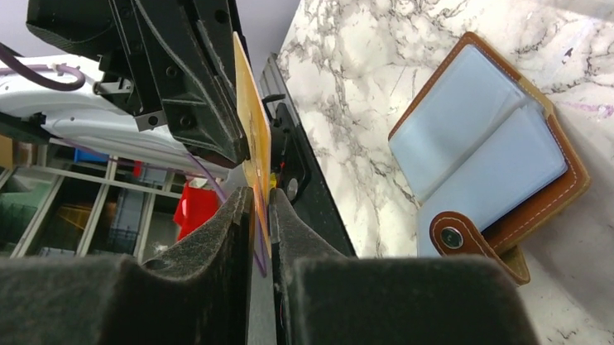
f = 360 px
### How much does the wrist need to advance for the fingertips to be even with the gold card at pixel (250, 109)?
0.026 m

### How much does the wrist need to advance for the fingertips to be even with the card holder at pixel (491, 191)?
0.015 m

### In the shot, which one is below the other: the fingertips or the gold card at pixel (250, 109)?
The fingertips

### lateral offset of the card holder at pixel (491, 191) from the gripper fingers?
0.113 m right

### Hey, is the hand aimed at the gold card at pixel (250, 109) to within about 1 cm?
No

